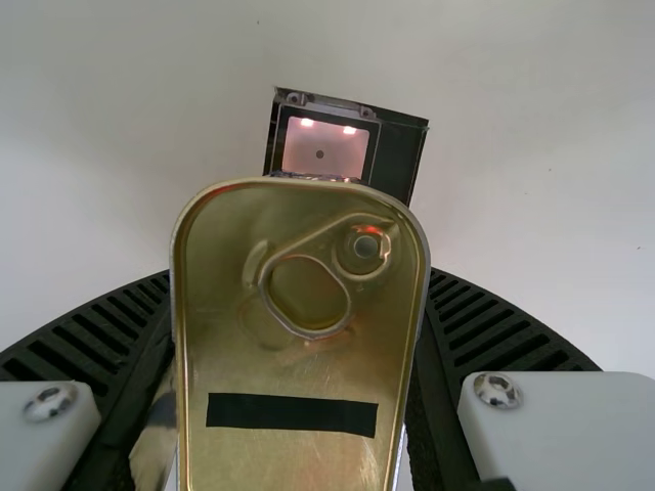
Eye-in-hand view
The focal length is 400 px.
Query: What is the distance between the camera and the spot at (x=201, y=38)?
Result: Somewhere near 157mm.
Query: What is the distance between the camera and the spot at (x=543, y=71)?
Result: Somewhere near 180mm.
Query: What is the distance between the camera and the spot at (x=27, y=95)?
Result: Somewhere near 154mm.
Query: What is the distance between the camera and the spot at (x=124, y=162)?
Result: Somewhere near 166mm.
Query: What is the distance between the camera and the spot at (x=351, y=117)?
Result: Somewhere near 173mm.
Query: What is the distance between the camera and the spot at (x=60, y=102)?
Result: Somewhere near 156mm.
Query: What's the length of the vector from the spot at (x=256, y=150) to the spot at (x=60, y=102)?
Result: It comes to 78mm.
